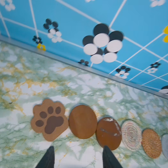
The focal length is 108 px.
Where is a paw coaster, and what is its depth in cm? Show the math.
Position in the image: (49, 119)
Opposite edges: (37, 105), (61, 132)
Size in pixels = sqrt((61 - 37)^2 + (132 - 105)^2) = 36 px
True size: about 11.8 cm
Distance = focal length * true size / size in pixels = 108 * 11.8 / 36 = 35.4 cm
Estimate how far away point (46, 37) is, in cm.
41.4
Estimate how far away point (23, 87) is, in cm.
36.9
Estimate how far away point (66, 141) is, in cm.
35.4
